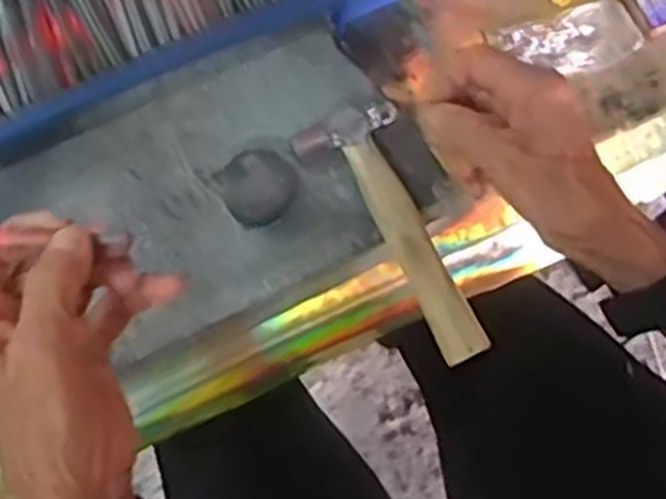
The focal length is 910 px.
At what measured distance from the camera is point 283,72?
0.528 meters

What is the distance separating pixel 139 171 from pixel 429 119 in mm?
171

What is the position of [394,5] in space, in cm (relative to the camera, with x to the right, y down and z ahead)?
(4.2, -16.7, 60.2)

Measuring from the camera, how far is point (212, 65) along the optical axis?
52.7cm

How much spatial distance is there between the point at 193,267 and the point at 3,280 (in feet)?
0.468

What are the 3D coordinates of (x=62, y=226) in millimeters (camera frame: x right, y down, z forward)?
(-110, -10, 367)

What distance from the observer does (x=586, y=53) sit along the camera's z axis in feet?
1.965

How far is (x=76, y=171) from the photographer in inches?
19.92

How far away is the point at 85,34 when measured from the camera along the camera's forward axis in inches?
22.01

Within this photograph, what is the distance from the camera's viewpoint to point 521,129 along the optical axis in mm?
414

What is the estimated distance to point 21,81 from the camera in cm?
55.3

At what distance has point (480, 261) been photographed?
1.904 ft

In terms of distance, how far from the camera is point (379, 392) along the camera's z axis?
3.488 ft

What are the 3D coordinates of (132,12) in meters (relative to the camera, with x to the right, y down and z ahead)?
(-0.127, -0.151, 0.558)
